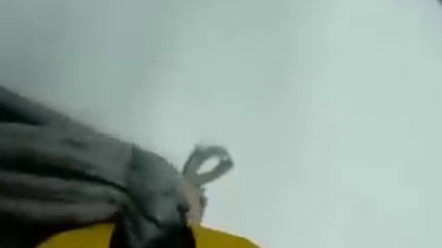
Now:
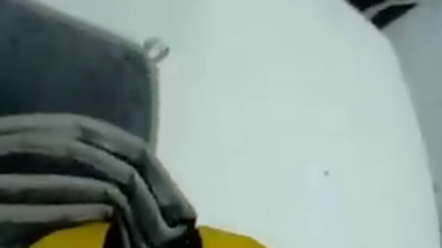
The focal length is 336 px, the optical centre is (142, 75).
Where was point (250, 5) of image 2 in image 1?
[372, 70]
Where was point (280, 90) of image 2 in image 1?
[376, 208]
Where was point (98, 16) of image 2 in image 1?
[136, 109]
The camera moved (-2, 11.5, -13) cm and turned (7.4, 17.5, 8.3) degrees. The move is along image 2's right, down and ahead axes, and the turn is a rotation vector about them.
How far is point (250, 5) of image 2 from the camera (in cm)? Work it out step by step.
Match in image 1: (372, 70)
Lens distortion: too large to triangulate
Depth by eye ~ 48.8 cm
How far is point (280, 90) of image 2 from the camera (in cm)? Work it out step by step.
Match in image 1: (376, 208)
Lens distortion: too large to triangulate
Depth by eye ~ 42.2 cm
